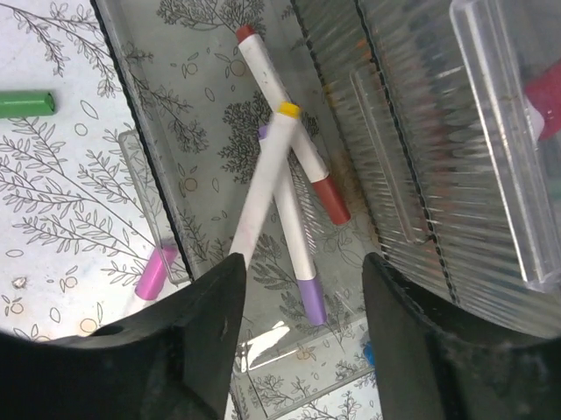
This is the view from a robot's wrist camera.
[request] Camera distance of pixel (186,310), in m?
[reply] 0.089 m
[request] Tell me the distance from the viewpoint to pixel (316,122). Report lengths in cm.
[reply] 23.3 cm
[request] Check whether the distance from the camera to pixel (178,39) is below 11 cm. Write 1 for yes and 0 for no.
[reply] 0
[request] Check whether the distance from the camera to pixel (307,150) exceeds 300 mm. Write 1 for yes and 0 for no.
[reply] 0
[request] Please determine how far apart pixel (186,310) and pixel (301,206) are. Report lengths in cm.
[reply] 15.5 cm
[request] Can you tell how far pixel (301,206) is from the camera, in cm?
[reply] 23.7 cm
